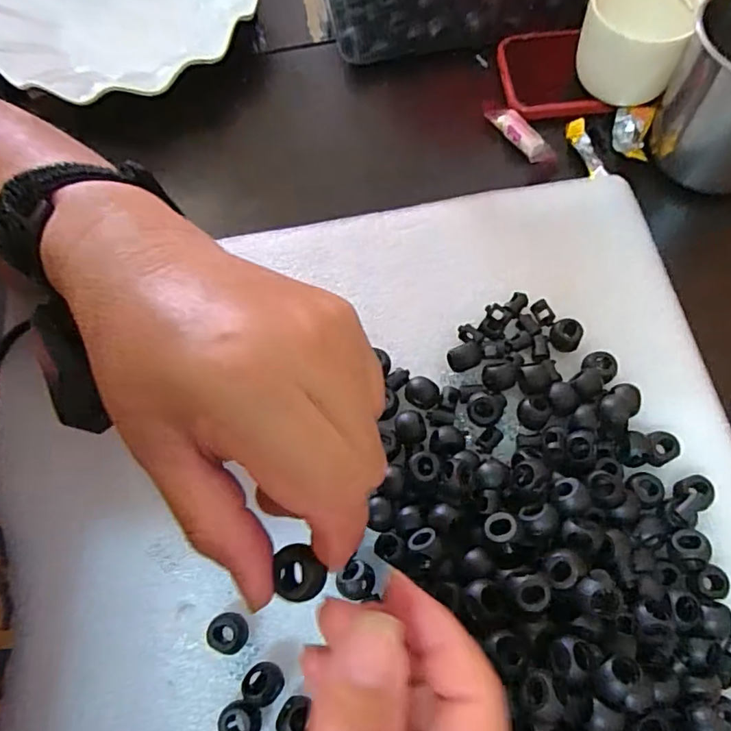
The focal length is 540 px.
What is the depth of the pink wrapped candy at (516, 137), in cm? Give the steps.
Opposite edges: (493, 108), (551, 165)
Real size ≈ 5.3 cm
Size in the image = √((551 − 493)² + (165 − 108)²) = 81 px
Distance = focal length × real size ÷ size in the image = 540 × 5.3 ÷ 81 = 35.3 cm
